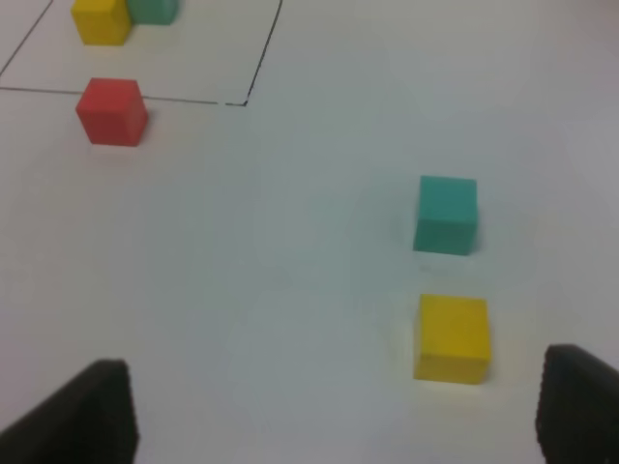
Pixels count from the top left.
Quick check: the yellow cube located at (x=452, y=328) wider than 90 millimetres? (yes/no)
No.
